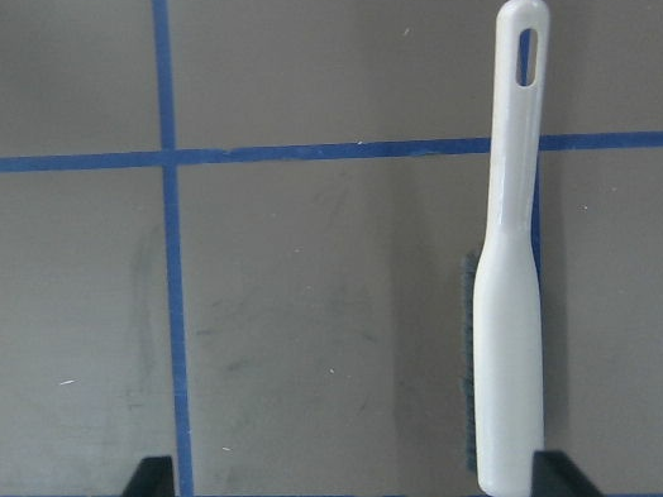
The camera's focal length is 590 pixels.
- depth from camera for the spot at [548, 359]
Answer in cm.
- 39.0 cm
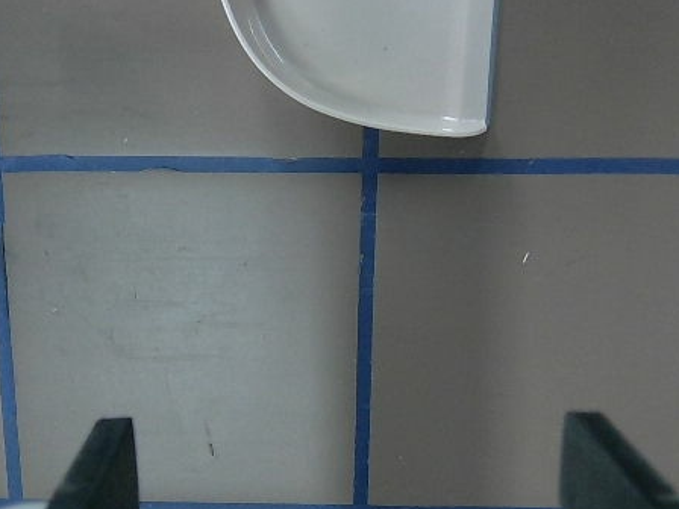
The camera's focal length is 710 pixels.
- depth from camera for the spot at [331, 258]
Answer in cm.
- 45.7 cm
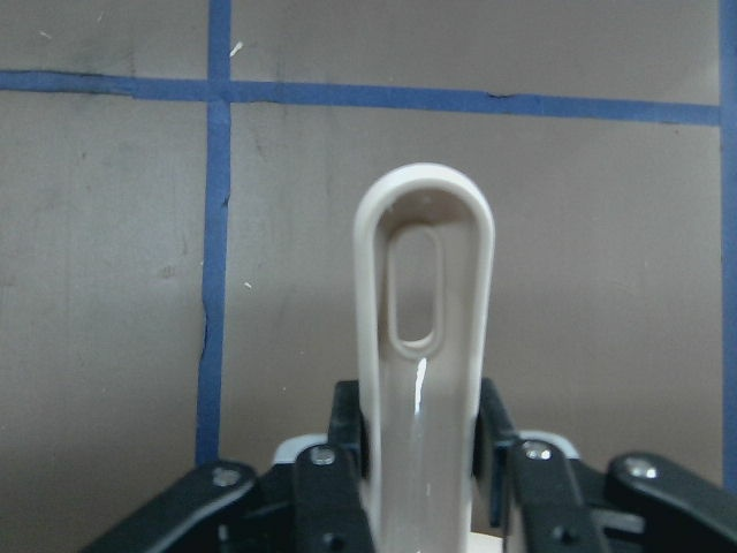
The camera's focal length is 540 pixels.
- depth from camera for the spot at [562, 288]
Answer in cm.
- 24.5 cm
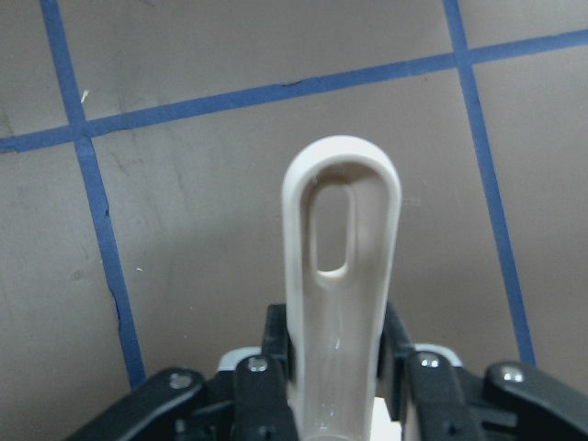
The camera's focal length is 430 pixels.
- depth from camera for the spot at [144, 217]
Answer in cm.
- 25.4 cm
